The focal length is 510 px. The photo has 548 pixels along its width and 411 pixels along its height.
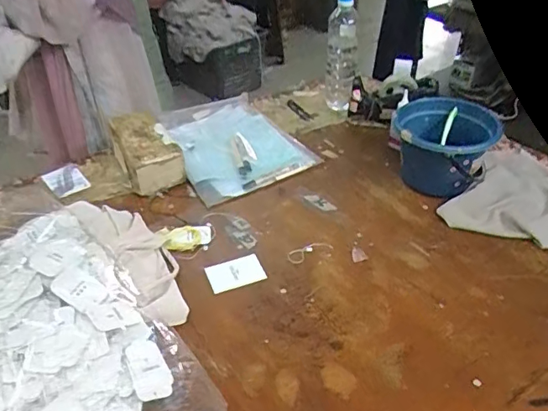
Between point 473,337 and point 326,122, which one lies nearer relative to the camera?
point 473,337

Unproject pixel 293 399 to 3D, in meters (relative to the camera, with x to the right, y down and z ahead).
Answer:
(0.025, 0.255, 0.669)

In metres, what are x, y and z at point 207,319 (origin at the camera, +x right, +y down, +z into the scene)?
(-0.102, 0.174, 0.781)

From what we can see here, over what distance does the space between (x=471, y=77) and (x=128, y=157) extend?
1.796m

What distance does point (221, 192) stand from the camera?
1010 mm

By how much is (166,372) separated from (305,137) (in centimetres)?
61.7

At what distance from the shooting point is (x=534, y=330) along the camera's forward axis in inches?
28.79

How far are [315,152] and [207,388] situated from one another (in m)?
0.587

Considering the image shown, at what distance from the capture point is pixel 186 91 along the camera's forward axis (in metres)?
2.683

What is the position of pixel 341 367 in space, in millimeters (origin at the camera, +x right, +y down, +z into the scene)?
(93, 225, 706)

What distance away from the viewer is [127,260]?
2.685ft

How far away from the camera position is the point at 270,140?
1121 millimetres

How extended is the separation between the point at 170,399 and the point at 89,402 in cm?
10.1

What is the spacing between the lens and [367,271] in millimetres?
838

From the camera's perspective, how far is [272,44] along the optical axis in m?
2.679

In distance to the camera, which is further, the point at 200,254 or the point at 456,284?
the point at 200,254

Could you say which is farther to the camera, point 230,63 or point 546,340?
point 230,63

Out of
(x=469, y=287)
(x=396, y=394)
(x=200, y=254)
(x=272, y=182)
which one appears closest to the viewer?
(x=396, y=394)

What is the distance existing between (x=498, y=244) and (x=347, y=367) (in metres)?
0.360

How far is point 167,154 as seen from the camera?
98.6 centimetres

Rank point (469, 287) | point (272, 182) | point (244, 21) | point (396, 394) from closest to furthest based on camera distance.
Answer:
point (396, 394), point (469, 287), point (272, 182), point (244, 21)

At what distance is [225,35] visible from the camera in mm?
2638

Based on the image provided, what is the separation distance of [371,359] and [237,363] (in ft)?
0.618
